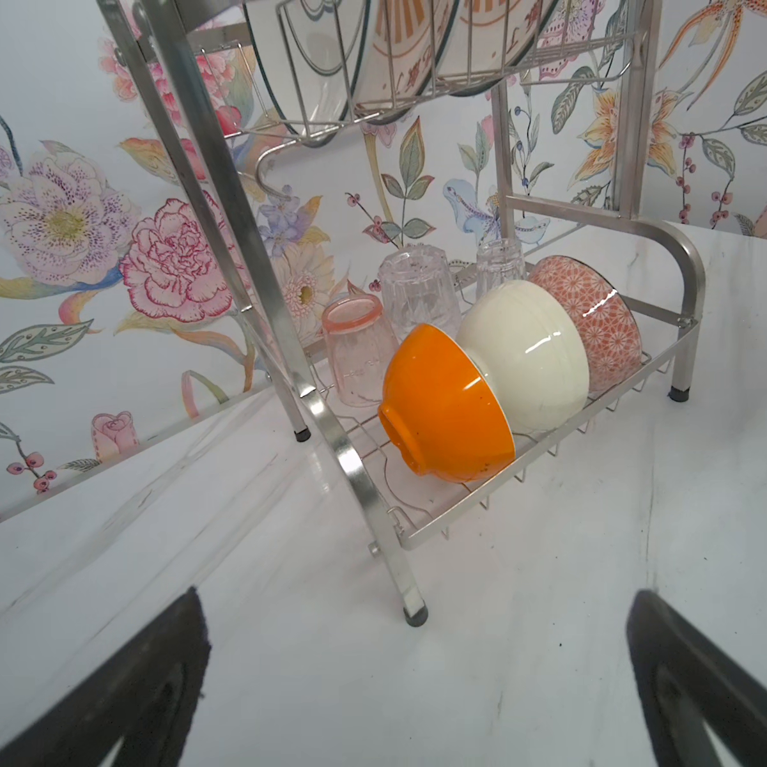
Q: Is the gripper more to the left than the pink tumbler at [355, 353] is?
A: No.
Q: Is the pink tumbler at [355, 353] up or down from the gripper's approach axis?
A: Down.
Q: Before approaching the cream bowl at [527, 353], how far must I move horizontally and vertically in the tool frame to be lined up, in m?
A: 0.077 m right, 0.032 m down.
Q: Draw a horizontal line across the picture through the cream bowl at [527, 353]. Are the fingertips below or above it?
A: Below.
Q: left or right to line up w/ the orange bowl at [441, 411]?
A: Right.
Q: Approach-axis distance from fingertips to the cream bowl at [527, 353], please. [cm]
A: 20.3 cm.
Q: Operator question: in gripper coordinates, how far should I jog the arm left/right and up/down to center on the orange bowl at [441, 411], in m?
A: 0.018 m right, 0.052 m down.
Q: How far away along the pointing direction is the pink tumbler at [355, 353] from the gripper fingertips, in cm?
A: 28.8 cm.
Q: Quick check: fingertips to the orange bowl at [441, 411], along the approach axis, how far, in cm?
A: 16.8 cm.
